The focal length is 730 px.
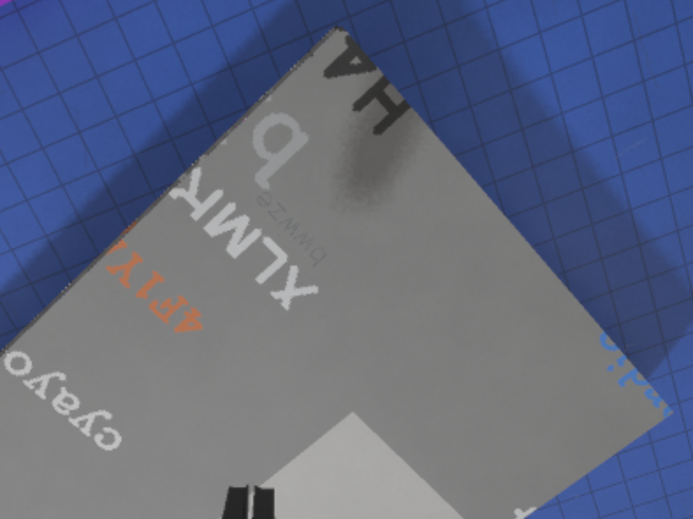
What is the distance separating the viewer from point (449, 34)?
0.175m

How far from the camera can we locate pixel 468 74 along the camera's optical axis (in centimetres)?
17.8

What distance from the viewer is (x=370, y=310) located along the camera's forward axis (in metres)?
0.177

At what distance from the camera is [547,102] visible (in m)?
0.182

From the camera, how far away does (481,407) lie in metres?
0.188

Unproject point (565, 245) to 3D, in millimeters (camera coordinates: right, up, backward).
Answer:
(56, 3, -194)

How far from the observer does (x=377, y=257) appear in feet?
0.567

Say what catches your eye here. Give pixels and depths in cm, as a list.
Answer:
- book [259,366]: 17.9 cm

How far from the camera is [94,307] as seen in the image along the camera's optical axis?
171 millimetres

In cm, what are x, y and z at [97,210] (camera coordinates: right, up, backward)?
(-6.3, 1.2, -18.1)

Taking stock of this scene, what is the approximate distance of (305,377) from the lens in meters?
0.181
